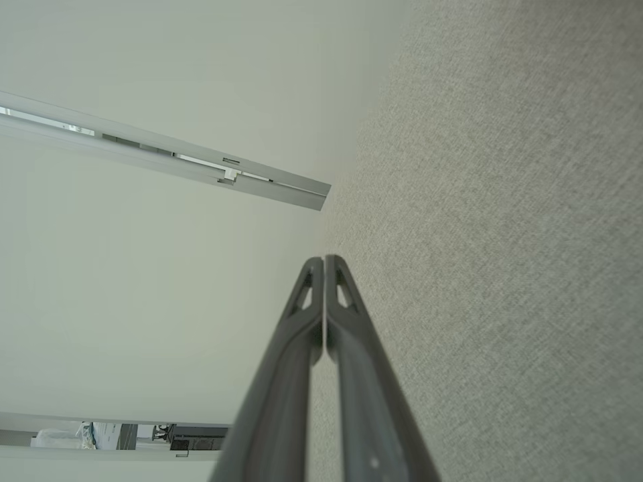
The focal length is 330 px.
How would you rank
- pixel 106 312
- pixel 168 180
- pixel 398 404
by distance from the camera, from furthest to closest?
pixel 106 312 → pixel 168 180 → pixel 398 404

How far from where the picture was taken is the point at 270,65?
62.0 cm

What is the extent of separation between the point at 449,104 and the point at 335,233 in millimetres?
173

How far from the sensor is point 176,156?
685mm

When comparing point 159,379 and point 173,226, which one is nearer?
point 173,226

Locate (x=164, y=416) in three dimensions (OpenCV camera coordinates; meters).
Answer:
(-0.571, 0.639, 1.174)

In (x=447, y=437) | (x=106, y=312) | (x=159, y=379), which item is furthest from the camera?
(x=159, y=379)

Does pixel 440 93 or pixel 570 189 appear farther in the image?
pixel 440 93

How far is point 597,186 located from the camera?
12.6cm

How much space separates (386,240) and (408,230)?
2.6 centimetres

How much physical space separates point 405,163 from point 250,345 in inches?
36.15

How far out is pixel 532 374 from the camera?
134 millimetres

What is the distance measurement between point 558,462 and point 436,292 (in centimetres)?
9.0

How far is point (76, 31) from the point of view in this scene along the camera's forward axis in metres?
0.540

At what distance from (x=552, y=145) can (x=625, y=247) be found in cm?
5.4

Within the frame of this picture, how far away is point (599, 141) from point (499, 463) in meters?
0.137

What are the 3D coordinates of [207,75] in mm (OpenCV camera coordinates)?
(-215, -313, 613)

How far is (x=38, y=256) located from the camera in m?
0.749

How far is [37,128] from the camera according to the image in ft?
1.975

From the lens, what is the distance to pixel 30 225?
70.7cm

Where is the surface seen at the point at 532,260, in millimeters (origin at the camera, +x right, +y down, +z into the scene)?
(90, 8, 143)

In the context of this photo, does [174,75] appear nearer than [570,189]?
No

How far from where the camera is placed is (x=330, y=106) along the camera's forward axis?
679mm
